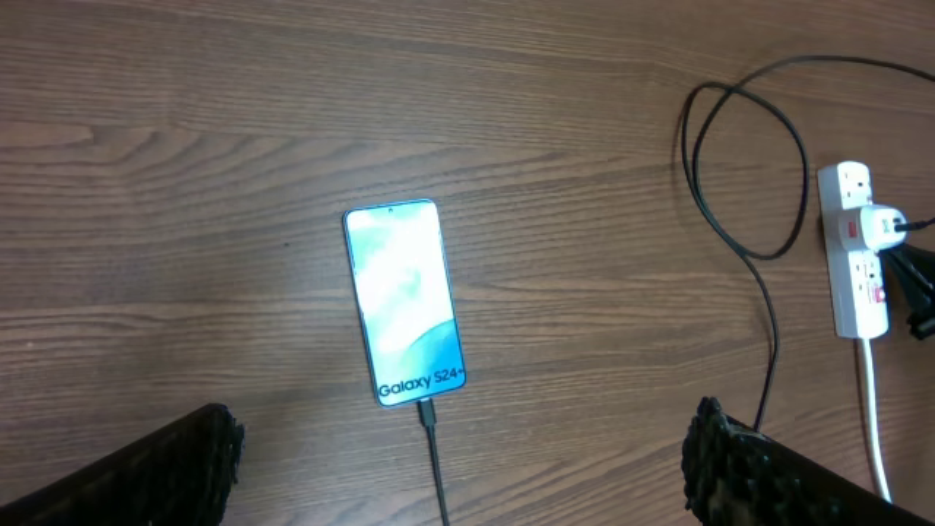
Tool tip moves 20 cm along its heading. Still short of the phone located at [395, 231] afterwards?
yes
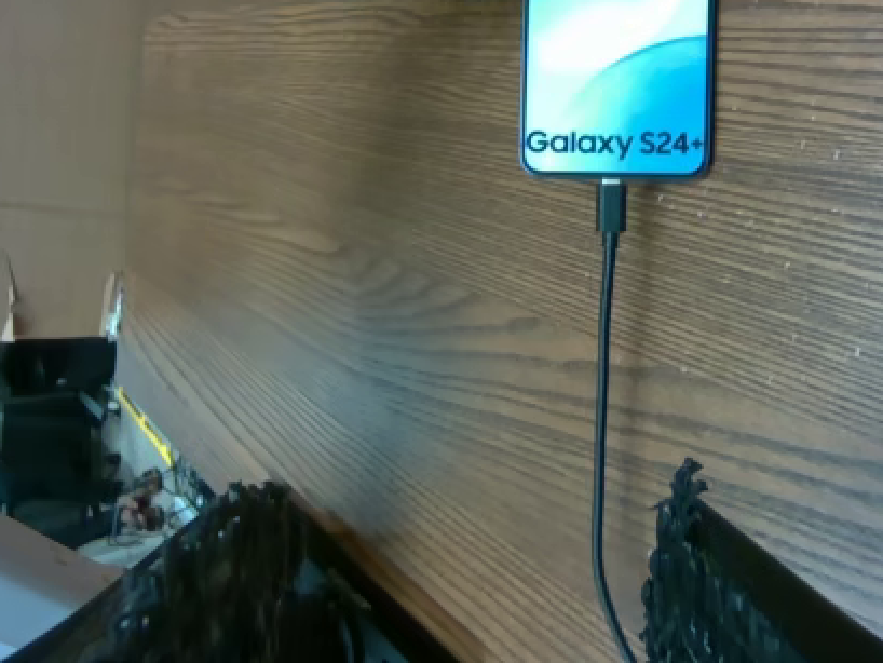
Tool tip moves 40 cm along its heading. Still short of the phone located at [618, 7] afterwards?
no
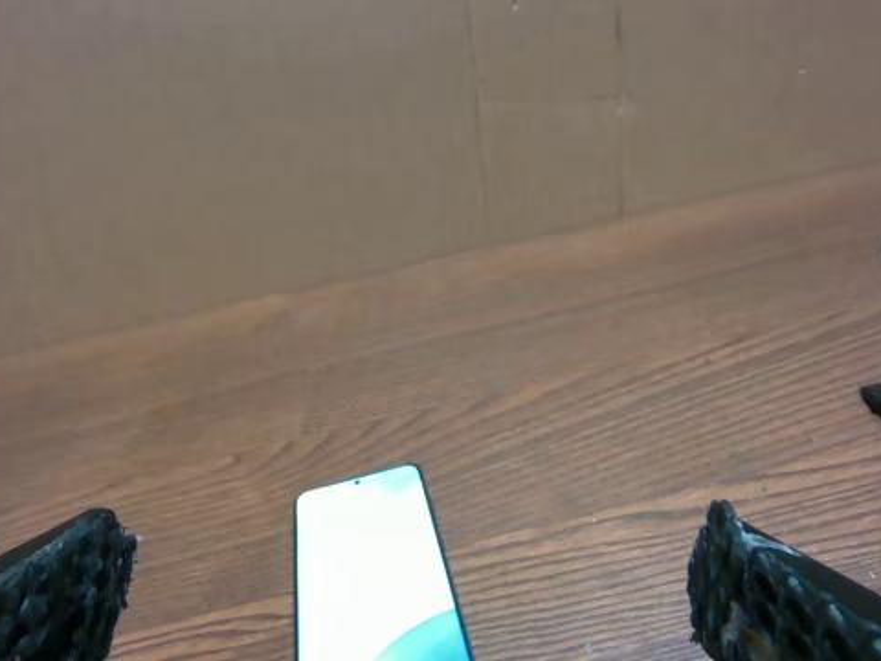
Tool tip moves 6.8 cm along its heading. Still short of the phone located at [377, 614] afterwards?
yes
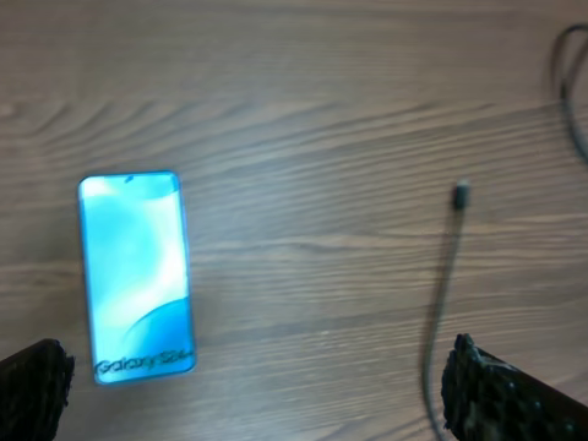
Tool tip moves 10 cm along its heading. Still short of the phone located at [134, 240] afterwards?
yes
